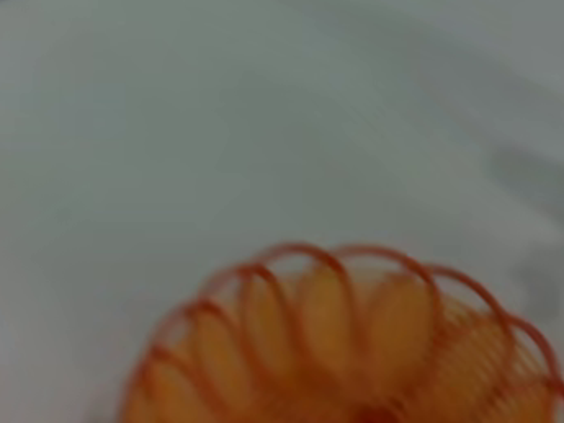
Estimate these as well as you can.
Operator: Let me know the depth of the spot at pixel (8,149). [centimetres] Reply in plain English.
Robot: Roughly 45.6 centimeters from the viewpoint.
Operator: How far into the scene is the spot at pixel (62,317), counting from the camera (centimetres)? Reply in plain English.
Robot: I'd estimate 38.4 centimeters.
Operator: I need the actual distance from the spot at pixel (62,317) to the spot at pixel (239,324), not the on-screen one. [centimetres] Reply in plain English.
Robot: Close to 7.6 centimeters.
